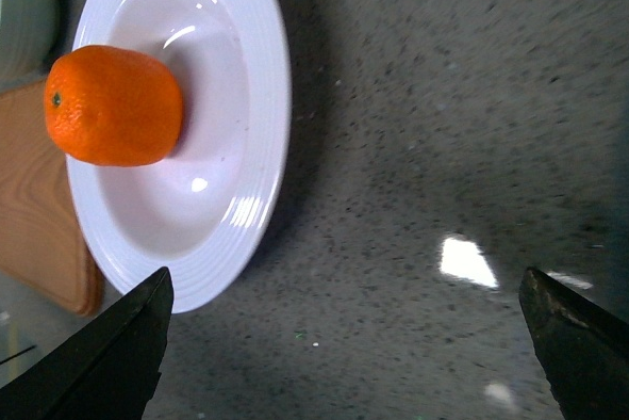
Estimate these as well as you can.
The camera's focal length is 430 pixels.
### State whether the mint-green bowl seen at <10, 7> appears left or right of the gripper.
left

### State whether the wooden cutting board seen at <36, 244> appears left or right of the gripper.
left

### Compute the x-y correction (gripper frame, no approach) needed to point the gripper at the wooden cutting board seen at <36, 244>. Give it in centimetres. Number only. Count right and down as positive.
[-28.4, 20.3]

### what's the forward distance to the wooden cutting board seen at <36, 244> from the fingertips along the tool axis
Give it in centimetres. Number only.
26.8

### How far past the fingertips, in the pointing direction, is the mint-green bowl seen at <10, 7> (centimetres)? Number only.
29.9

